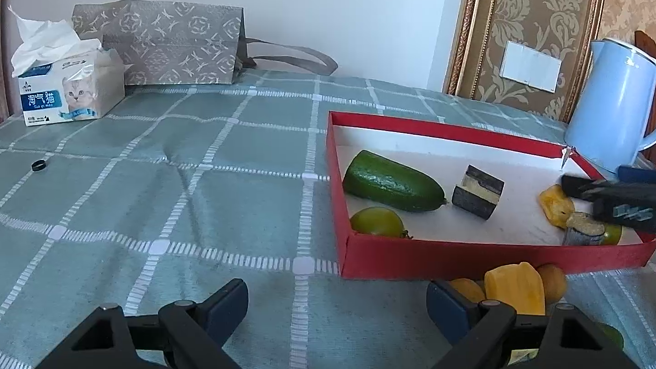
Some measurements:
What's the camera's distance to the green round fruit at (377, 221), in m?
I'd estimate 0.190 metres.
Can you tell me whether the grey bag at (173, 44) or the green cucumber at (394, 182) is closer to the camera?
The green cucumber is in front.
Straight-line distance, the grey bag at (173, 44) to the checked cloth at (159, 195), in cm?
Roughly 30.6 centimetres in a straight line.
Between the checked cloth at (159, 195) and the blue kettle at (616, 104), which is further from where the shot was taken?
Probably the blue kettle.
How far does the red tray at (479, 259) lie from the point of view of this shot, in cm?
Close to 19.1 centimetres.
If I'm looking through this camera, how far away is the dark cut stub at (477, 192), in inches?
The depth is 9.7 inches.
